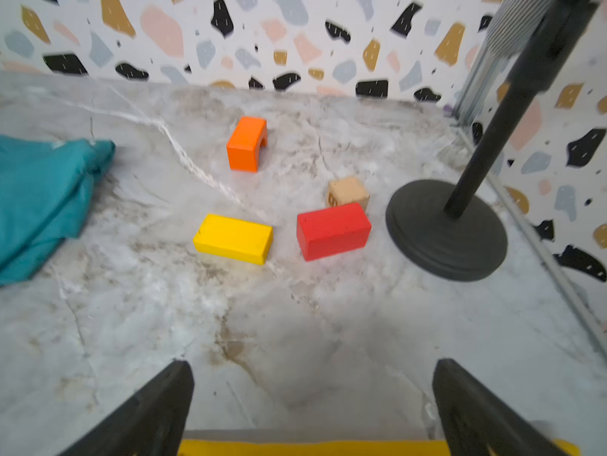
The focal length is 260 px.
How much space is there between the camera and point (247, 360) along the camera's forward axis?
17.2 cm

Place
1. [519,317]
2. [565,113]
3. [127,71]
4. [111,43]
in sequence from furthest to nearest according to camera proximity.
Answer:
[127,71], [111,43], [565,113], [519,317]

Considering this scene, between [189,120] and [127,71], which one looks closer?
[189,120]

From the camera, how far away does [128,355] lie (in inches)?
6.76

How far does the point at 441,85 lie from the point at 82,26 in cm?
56.2

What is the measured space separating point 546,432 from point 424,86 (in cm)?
44.3

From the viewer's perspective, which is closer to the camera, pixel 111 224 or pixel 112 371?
pixel 112 371

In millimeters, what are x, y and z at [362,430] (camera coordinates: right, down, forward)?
(36, 112, 151)

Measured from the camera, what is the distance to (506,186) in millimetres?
364

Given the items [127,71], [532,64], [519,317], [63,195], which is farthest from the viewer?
[127,71]

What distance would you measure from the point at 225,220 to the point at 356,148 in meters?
0.194

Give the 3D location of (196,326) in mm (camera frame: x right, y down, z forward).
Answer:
(-75, 65, 185)

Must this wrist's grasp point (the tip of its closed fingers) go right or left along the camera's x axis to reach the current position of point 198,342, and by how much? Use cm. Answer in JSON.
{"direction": "left", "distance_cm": 7.6}

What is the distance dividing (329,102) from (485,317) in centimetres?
34.0

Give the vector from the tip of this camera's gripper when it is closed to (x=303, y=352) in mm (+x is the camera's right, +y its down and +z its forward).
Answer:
(-5, 30, 81)

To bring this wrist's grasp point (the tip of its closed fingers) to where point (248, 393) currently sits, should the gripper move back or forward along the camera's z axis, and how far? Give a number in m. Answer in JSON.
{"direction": "forward", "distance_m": 0.065}

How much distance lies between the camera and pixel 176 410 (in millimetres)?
88

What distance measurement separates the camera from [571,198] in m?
0.275

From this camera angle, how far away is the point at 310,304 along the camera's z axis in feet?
0.646

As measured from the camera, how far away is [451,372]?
0.274ft

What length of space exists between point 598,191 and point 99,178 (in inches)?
20.25

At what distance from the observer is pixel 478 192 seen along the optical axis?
286 millimetres

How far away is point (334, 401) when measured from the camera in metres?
0.159

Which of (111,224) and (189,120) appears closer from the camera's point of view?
(111,224)

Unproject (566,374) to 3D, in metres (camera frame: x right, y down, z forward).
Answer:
(0.187, 0.096, 0.173)

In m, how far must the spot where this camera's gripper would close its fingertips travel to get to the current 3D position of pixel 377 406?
0.093

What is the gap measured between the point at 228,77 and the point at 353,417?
1.519ft
